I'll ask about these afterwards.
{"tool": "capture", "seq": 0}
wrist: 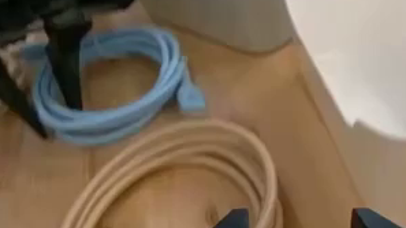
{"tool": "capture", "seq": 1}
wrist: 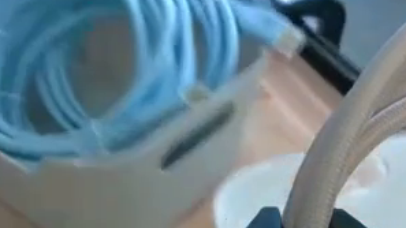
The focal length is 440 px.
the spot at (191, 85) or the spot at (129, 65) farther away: spot at (129, 65)
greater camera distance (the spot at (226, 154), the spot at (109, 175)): spot at (226, 154)
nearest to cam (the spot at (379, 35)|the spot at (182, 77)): spot at (182, 77)
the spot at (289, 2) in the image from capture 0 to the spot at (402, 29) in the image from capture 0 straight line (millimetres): 105
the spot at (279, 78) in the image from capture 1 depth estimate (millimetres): 378
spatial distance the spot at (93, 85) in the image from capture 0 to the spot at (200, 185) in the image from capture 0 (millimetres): 170
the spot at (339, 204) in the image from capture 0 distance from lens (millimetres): 250
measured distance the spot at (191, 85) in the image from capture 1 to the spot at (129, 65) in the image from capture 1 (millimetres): 96
